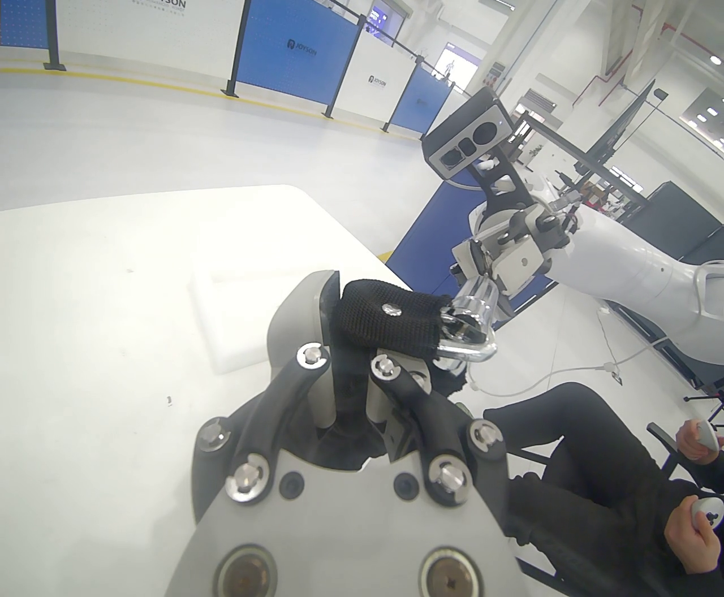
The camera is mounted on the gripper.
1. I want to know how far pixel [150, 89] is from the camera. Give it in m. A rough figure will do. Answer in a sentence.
The estimated depth of pixel [150, 89] from the camera is 2.20 meters.
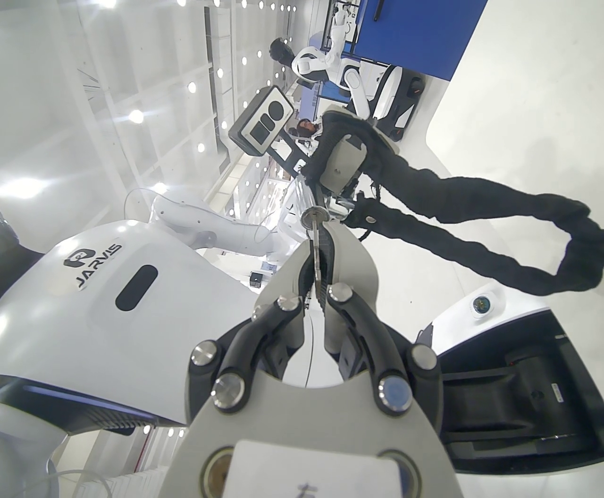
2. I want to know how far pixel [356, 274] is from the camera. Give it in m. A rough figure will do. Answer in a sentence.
The estimated depth of pixel [356, 274] from the camera is 0.10 meters.
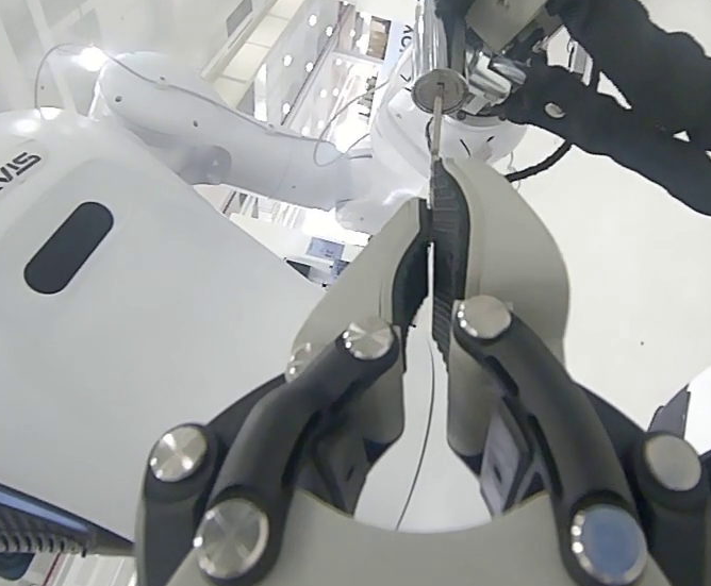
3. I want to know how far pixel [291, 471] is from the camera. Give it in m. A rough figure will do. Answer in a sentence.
The estimated depth of pixel [291, 471] from the camera is 0.07 meters.
